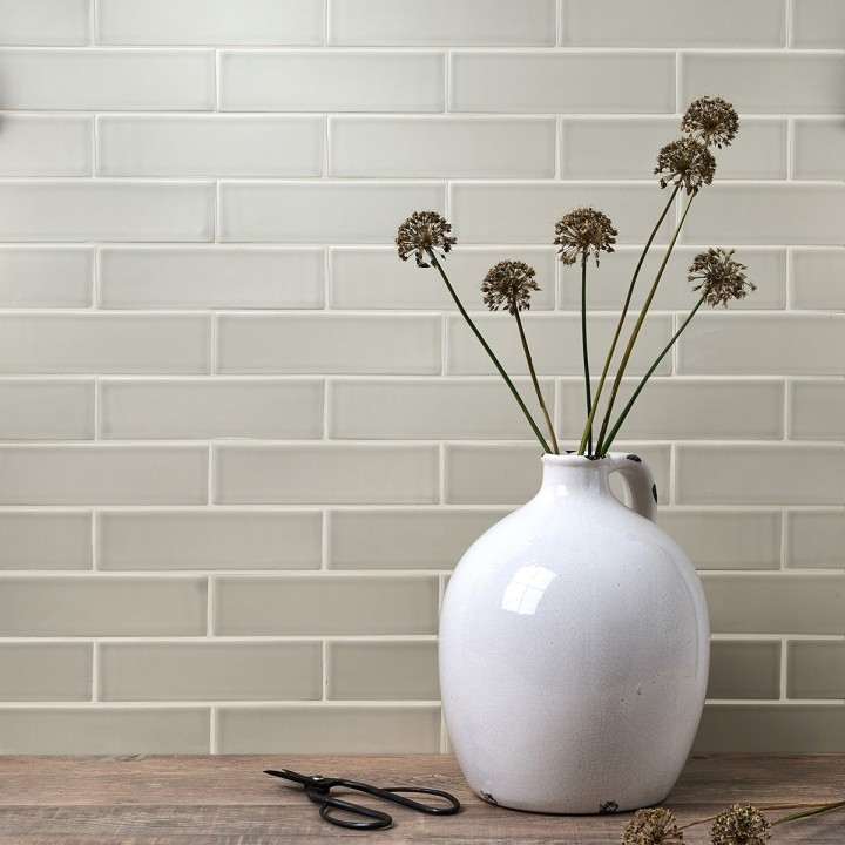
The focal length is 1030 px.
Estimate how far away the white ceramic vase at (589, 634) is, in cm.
97.7
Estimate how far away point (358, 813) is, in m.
1.041
